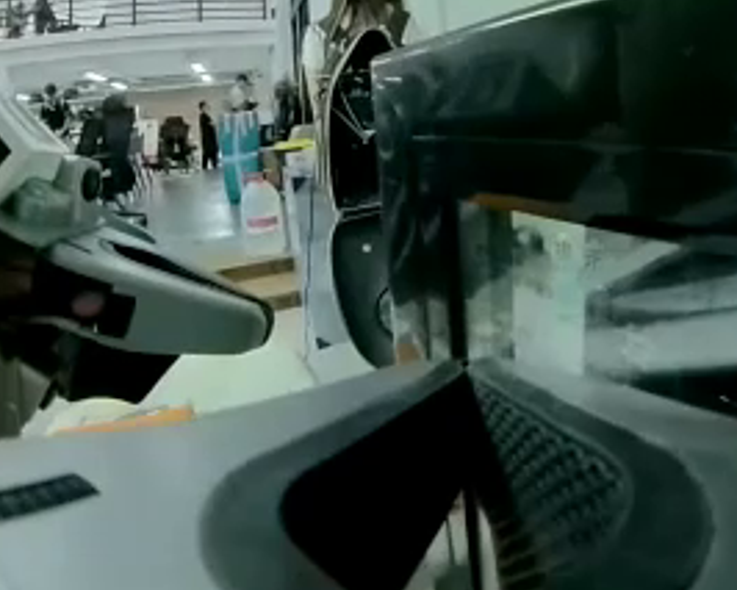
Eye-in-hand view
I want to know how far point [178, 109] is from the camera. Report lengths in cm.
591.0 centimetres.
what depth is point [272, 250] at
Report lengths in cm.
264.7 centimetres.
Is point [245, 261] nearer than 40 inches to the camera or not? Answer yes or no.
No.
